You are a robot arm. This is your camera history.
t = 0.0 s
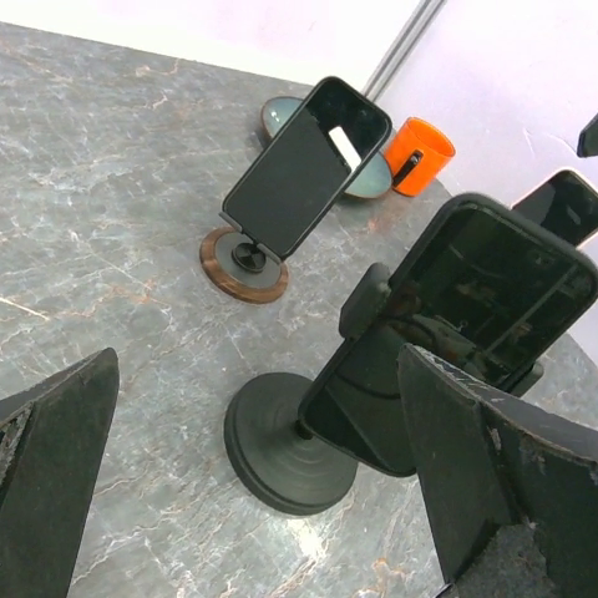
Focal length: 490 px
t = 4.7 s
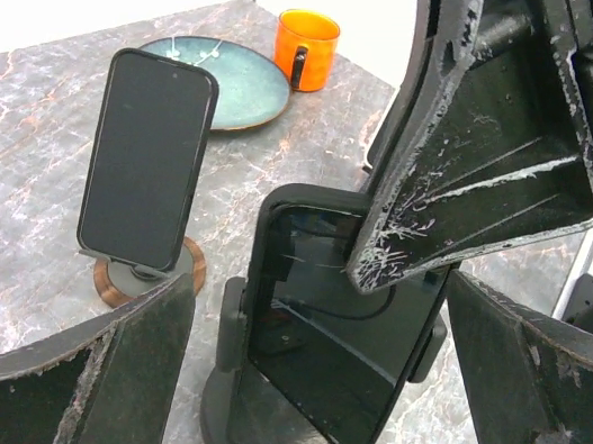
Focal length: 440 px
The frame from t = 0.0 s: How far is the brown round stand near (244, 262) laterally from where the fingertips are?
Left 0.016 m.
